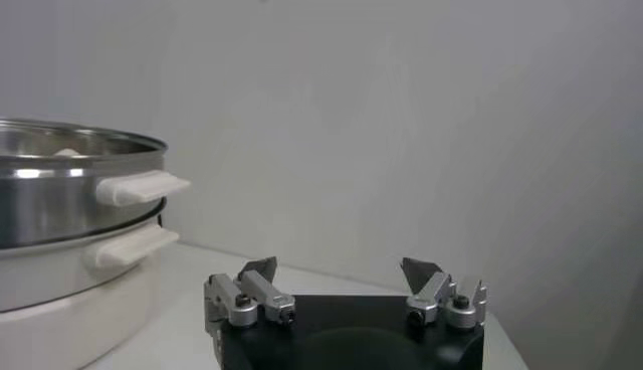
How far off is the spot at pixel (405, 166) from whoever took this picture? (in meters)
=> 0.560m.
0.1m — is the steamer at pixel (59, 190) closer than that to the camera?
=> No.
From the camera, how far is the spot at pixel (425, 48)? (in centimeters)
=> 52.4cm.
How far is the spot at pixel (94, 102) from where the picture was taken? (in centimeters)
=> 65.0cm.
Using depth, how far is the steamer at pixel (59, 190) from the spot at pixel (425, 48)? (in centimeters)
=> 50.9cm.
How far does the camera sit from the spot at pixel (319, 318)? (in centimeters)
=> 15.1cm.
